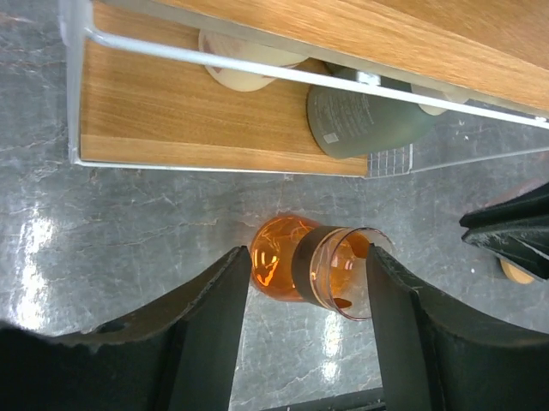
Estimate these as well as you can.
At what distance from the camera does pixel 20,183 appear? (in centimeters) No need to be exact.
29 centimeters

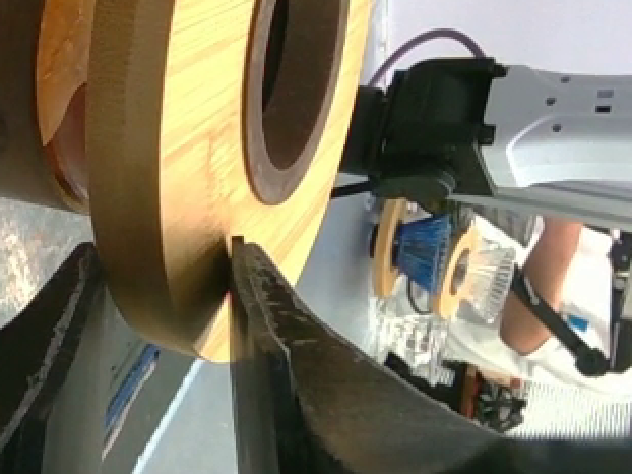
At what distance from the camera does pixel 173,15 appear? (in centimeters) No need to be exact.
11 centimeters

